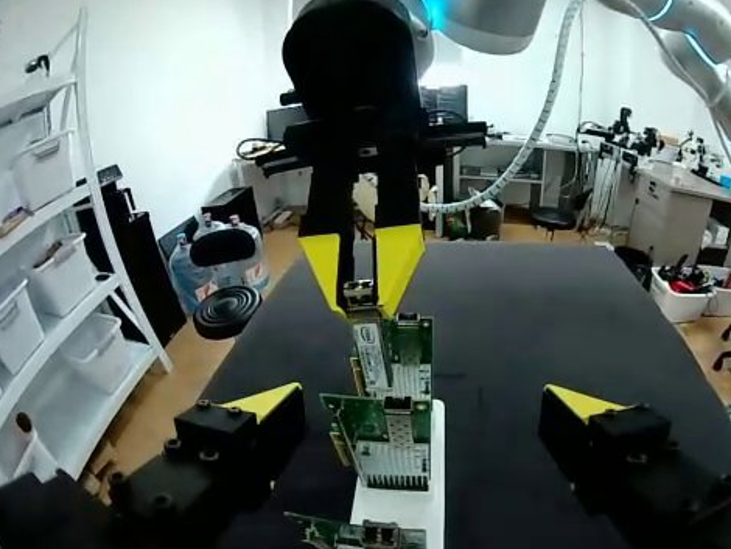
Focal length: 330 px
Estimate the depth separation of pixel 160,363 relative to pixel 325,484. Answer in feet.
4.2 ft.
Estimate the depth separation of pixel 465,103 relative to pixel 644,209. Answer in feet.
3.0 ft.
Estimate the depth separation of pixel 593,50 relative to pixel 311,299. Answer in feet.
4.2 ft.
Less than 13 ft from the camera: is that where pixel 164,304 is?
Yes.
If you stretched a string from pixel 164,304 straight to pixel 311,299, how long would it be? Answer in feet.
5.2 ft.
